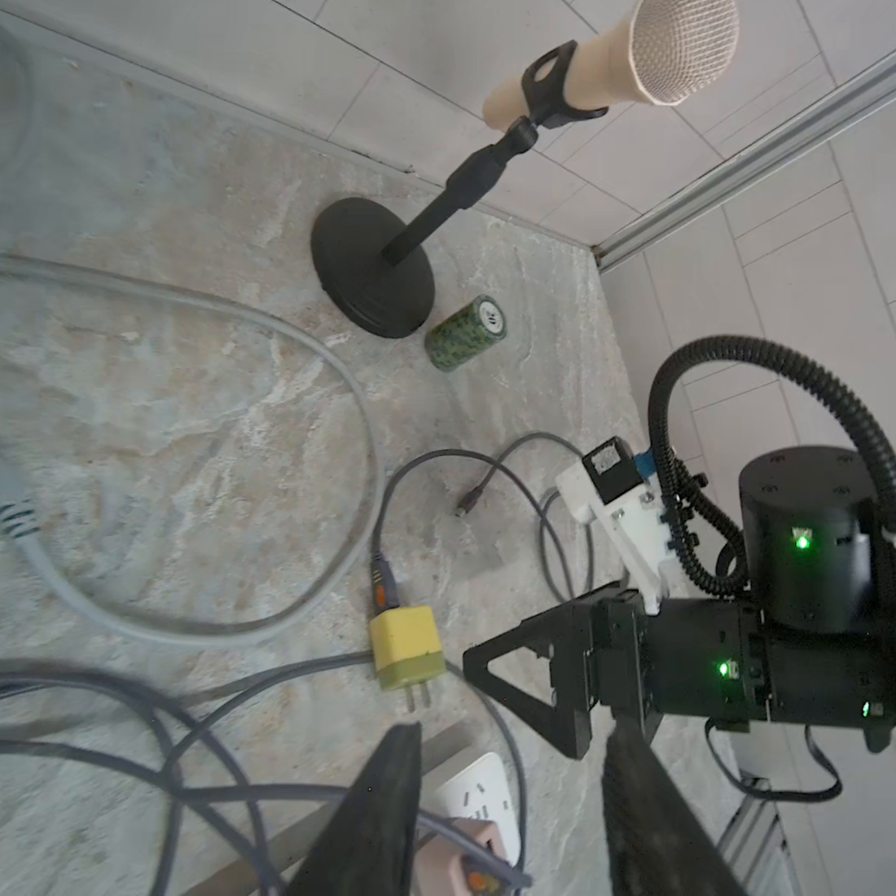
Question: Working right-to-left across the frame, which of the beige microphone and the yellow charger block at (403, 633) gets handled last, the beige microphone or the yellow charger block at (403, 633)?
Answer: The yellow charger block

Question: Passing an item from the spot of the beige microphone to the spot of the yellow charger block at (403, 633), which image direction does it move: right or left?
Answer: Left

